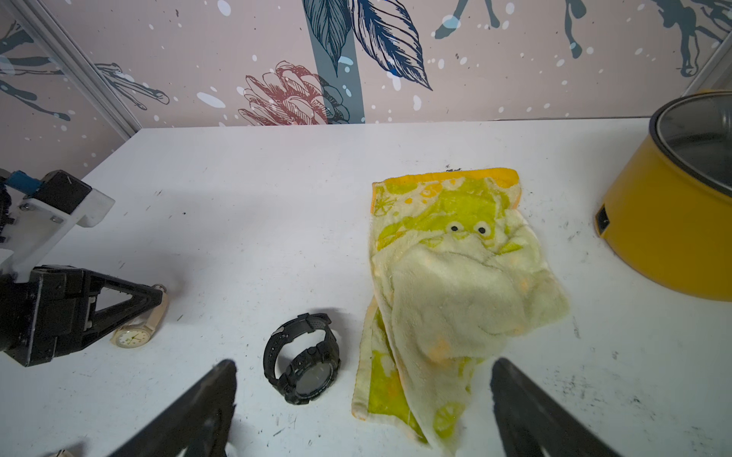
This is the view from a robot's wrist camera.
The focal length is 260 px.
<question>Suppose the black watch near [309, 376] is moved to where the beige watch near [130, 335] now sits. Which way does it go in the image, right or left?</question>
<answer>Left.</answer>
<question>Would a robot be mistaken if it reported that the beige watch near [130, 335] appears left of the black watch near [309, 376] in the camera image?</question>
<answer>No.</answer>
